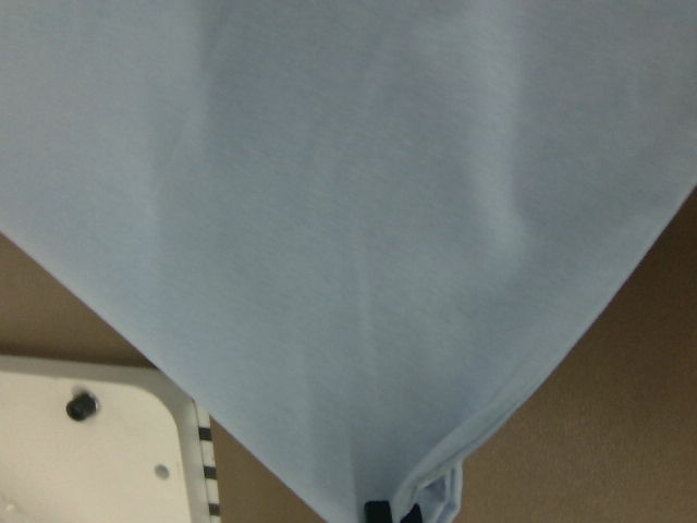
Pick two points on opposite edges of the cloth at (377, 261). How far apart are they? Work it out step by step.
Physical size: about 21.4 cm
Endpoints: (37, 261), (638, 261)
Size in pixels = 638 - 37 = 601 px
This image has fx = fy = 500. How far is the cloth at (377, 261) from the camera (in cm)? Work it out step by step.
Distance = focal length * physical size / size in pixels = 500 * 21.4 / 601 = 17.8 cm
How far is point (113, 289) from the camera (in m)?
0.190
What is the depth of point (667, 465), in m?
0.174
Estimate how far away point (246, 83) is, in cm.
17.4
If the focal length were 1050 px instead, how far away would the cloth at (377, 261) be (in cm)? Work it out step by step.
Distance = focal length * physical size / size in pixels = 1050 * 21.4 / 601 = 37.4 cm
